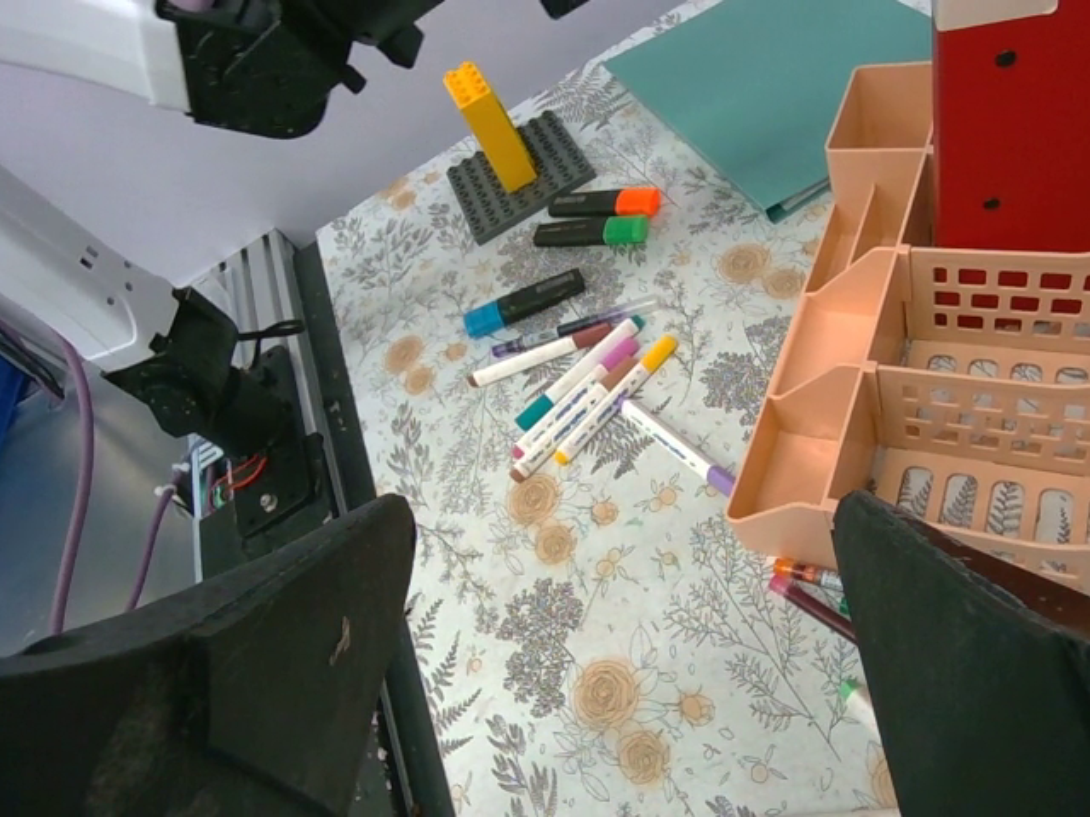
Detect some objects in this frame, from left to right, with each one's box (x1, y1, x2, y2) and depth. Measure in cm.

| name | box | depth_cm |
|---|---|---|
| yellow toy brick tower | [445, 61, 536, 192] | 65.0 |
| gray toy brick baseplate | [448, 111, 596, 245] | 69.6 |
| blue highlighter | [463, 269, 586, 339] | 60.3 |
| white marker pen | [467, 323, 611, 386] | 57.4 |
| green highlighter | [533, 216, 649, 247] | 61.0 |
| orange highlighter | [548, 187, 661, 218] | 62.0 |
| yellow marker pen | [555, 335, 678, 465] | 51.9 |
| teal folder | [606, 0, 932, 221] | 66.7 |
| white marker pen | [620, 400, 734, 497] | 46.7 |
| orange highlighter | [773, 558, 845, 592] | 41.2 |

